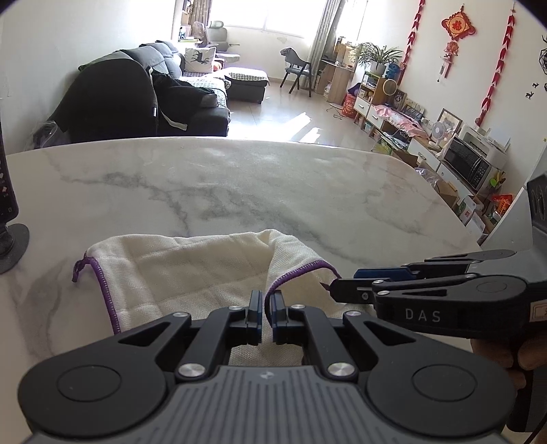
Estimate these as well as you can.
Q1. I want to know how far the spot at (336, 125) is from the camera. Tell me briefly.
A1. About 298.2 centimeters from the camera.

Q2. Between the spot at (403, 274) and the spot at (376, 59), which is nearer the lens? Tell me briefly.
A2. the spot at (403, 274)

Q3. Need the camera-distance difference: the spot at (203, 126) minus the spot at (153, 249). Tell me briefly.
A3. The spot at (203, 126) is farther by 81.3 centimeters.

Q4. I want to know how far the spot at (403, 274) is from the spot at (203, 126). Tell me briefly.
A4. That's roughly 107.3 centimeters.

